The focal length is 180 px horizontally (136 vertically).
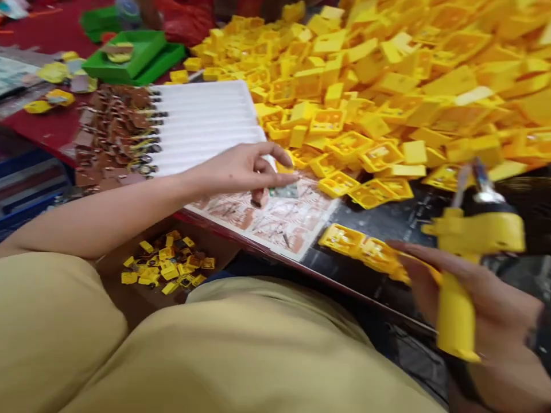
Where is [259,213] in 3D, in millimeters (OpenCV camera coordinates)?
(-29, 15, 308)

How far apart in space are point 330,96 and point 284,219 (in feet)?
0.917

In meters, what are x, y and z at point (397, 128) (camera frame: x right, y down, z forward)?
(0.187, -0.168, 0.360)

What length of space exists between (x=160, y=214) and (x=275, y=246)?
179mm

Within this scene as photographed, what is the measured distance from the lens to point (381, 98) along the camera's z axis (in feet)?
1.185

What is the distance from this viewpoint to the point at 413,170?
33.3cm

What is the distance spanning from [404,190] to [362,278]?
0.190 metres

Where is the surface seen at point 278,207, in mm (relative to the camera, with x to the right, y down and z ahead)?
(1, 2, 317)

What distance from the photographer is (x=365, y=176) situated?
0.369m

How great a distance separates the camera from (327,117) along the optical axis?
322 millimetres

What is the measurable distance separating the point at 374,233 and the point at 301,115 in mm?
272

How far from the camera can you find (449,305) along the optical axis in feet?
0.621

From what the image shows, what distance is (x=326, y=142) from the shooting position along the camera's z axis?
327mm

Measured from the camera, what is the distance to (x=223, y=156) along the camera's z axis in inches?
6.64

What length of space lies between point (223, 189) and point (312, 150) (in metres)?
0.256

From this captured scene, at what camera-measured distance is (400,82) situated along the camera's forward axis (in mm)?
324

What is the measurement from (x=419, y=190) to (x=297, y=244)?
24.0 centimetres

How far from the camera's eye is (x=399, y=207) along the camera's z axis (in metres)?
0.352
